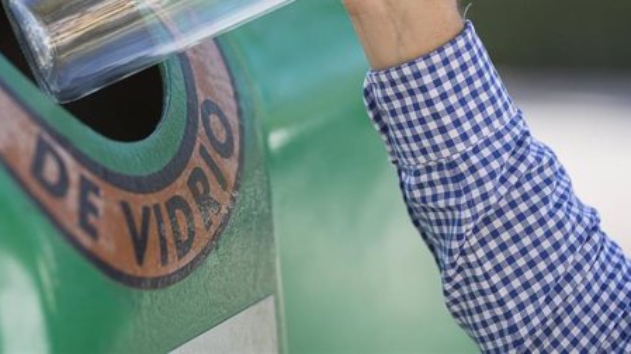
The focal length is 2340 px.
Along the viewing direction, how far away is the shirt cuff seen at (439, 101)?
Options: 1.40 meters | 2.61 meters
1.40 meters

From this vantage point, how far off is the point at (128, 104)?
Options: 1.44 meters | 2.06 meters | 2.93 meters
1.44 meters

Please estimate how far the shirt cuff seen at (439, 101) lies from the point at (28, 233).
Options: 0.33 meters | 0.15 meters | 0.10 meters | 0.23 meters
0.33 meters

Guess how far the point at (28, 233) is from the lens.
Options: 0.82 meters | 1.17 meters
1.17 meters

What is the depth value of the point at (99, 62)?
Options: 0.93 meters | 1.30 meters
1.30 meters

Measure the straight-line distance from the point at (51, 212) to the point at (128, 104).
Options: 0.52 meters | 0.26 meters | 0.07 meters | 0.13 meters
0.26 meters

